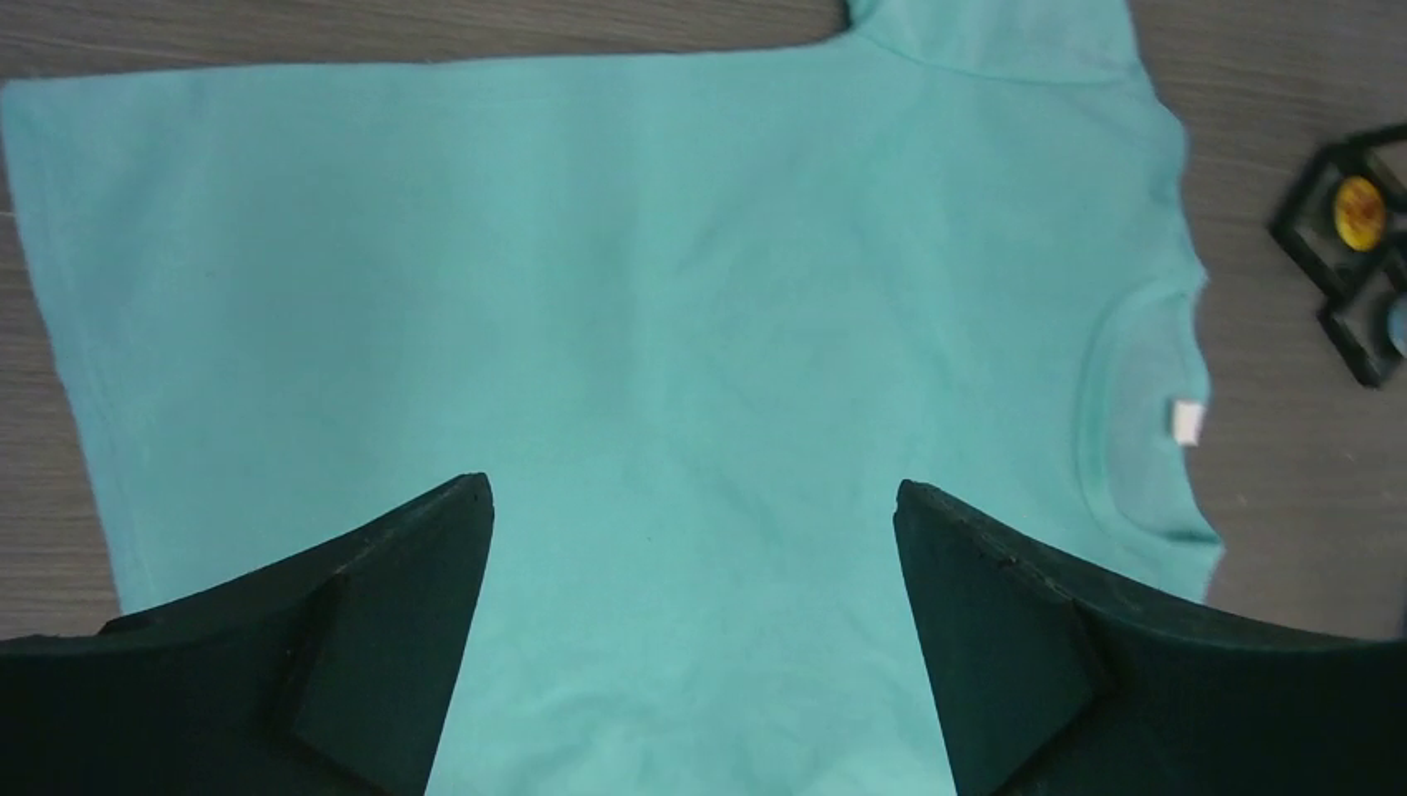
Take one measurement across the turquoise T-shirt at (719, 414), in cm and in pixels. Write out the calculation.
Actual span ≈ 57.1 cm
Endpoints: (91, 475), (1204, 368)
Span in pixels = √((1204 - 91)² + (475 - 368)²) = 1118 px
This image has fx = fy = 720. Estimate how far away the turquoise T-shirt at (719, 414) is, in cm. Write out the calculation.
Depth = focal length × actual span / span in pixels = 720 × 57.1 / 1118 = 36.8 cm
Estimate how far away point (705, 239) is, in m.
0.351
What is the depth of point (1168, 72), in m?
0.415
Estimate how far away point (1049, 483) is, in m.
0.416
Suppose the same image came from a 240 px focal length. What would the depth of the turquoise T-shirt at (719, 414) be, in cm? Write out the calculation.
Depth = focal length × actual span / span in pixels = 240 × 57.1 / 1118 = 12.3 cm
